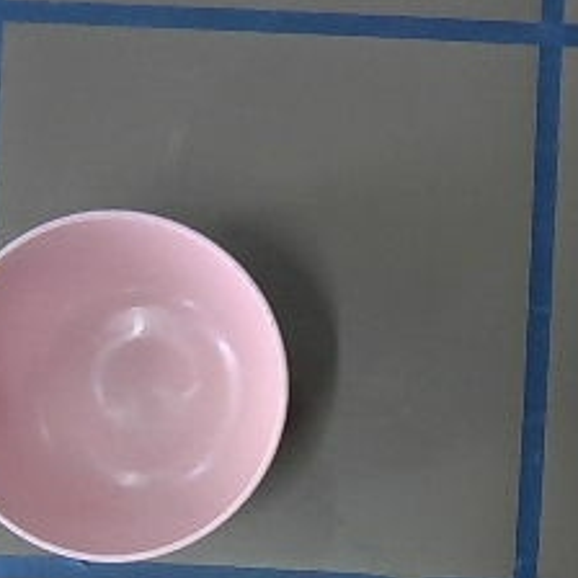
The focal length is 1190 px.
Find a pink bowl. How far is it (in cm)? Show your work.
Position in the image: (114, 370)
Endpoints: (113, 212), (113, 561)
Span in pixels = 561 - 212 = 349 px
Real span ≈ 13.4 cm
Distance from the camera = focal length · real span / span in pixels = 1190 · 13.4 / 349 = 45.7 cm
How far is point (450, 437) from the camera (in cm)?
51.2
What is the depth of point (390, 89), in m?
0.511
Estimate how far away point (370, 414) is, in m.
0.513
